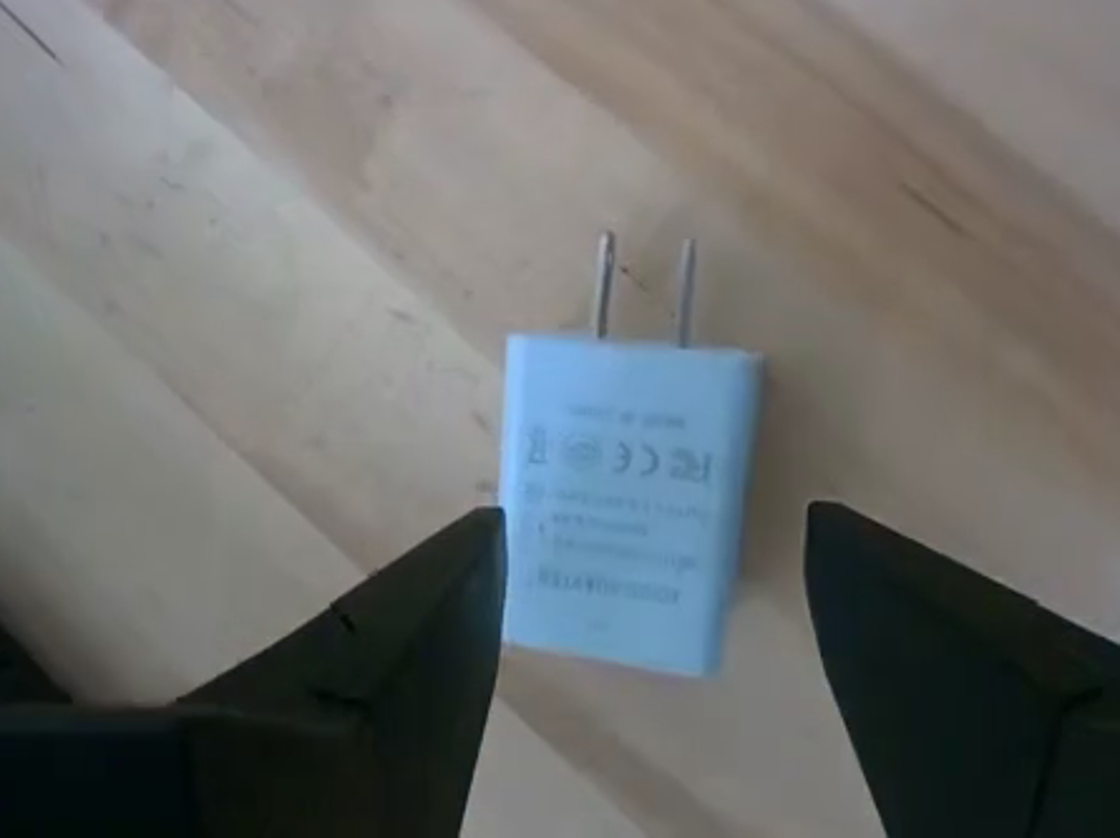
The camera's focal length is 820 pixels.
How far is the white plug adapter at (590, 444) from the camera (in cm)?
11.5
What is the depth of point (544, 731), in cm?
14.5
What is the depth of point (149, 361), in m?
0.154
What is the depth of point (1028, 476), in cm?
12.5
